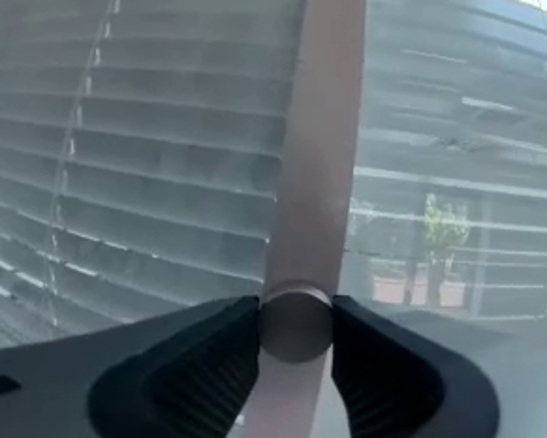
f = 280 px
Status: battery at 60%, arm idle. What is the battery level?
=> 60%
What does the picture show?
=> A gripper's dark fingers hold a round piece in front of a window with horizontal blinds.
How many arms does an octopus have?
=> Eight
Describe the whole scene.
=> A gripper with two dark fingers is closed around a round, greyish piece in front of a window. A pale vertical bar runs down the middle, with horizontal blinds to the left. On the right, the glass shows more slats along with a green plant.
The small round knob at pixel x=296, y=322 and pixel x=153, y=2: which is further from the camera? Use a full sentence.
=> Of the small round knob at pixel x=296, y=322 and pixel x=153, y=2, the camera is farther from pixel x=153, y=2.
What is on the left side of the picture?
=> Window blinds
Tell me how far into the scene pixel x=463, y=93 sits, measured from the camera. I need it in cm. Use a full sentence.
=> The camera is separated from pixel x=463, y=93 by 13.5 cm.
